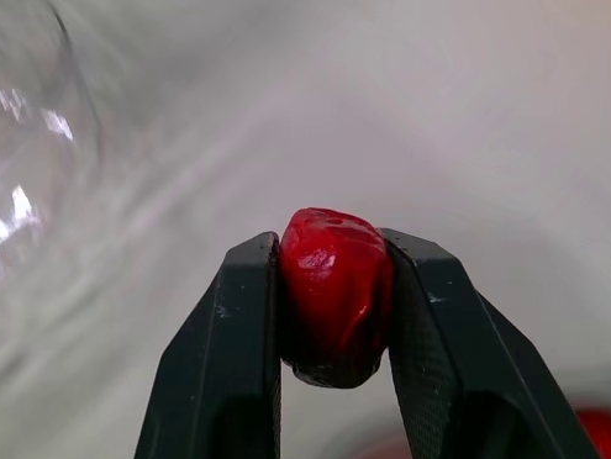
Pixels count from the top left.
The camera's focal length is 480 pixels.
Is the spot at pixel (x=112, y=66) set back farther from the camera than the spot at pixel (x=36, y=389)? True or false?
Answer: True.
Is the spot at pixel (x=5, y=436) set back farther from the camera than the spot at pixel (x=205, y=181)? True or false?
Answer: False.
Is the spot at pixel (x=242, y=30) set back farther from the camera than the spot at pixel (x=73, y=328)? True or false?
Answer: True.
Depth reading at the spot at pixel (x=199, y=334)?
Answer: 65 mm.
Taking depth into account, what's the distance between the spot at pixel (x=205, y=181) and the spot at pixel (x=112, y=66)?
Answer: 77 mm.
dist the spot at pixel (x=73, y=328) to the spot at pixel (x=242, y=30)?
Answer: 165 mm.
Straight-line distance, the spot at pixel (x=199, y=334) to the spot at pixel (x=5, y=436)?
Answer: 154 mm.
